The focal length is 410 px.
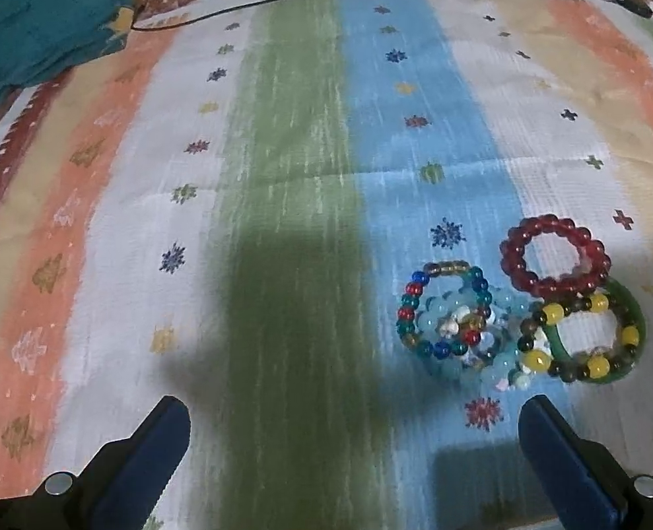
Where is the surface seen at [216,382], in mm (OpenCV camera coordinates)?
(-64, 67, 221)

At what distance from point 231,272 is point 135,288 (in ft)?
0.237

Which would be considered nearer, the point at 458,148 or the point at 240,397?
the point at 240,397

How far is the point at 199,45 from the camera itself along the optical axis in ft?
1.447

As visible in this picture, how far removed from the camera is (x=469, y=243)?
25.5 centimetres

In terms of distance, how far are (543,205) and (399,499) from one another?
0.218 metres

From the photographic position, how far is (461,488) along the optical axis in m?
0.177

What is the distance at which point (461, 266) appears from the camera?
24.6 cm

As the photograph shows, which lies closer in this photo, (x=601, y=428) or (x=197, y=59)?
(x=601, y=428)

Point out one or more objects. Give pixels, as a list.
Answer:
- teal crumpled cloth (37, 12)
- red bracelet (556, 257)

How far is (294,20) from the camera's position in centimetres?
44.4

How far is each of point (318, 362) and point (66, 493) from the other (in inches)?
6.62

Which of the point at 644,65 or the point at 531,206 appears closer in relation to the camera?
the point at 531,206

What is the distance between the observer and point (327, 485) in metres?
0.183

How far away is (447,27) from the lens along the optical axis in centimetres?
40.7

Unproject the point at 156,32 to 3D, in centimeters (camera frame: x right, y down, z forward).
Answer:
(-25.7, -34.8, 49.5)

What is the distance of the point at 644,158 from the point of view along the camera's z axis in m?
0.274

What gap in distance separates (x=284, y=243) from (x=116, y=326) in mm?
129
